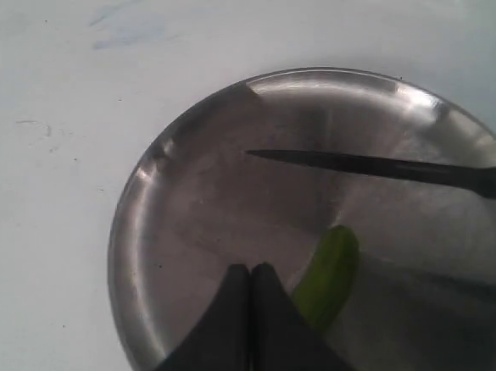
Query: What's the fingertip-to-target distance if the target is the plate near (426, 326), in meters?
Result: 0.148 m
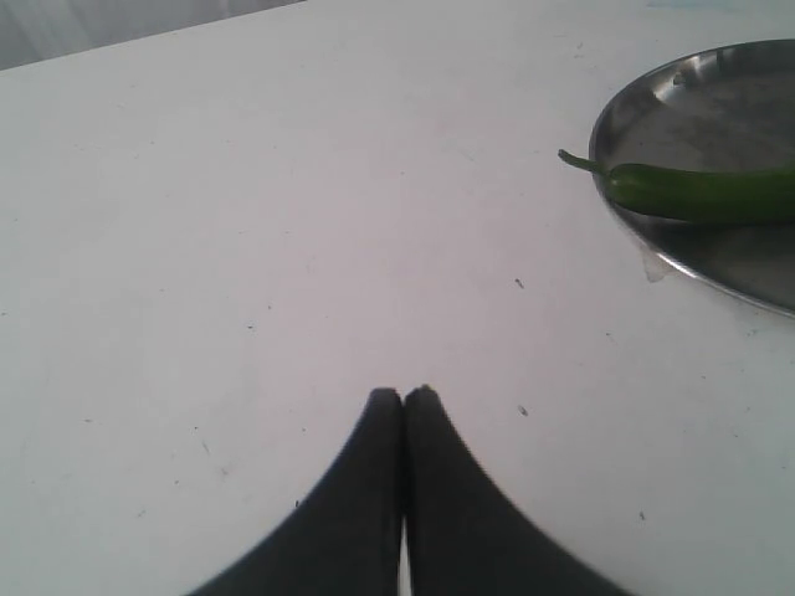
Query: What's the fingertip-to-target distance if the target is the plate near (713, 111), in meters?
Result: 0.363 m
